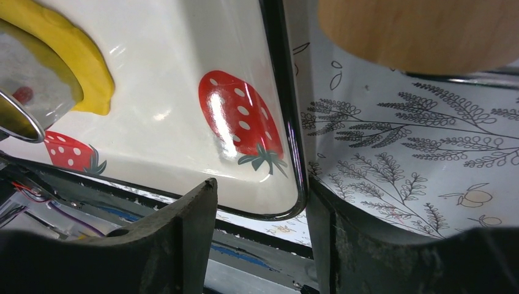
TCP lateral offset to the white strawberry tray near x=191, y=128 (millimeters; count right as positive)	-37
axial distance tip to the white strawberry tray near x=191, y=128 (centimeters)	2
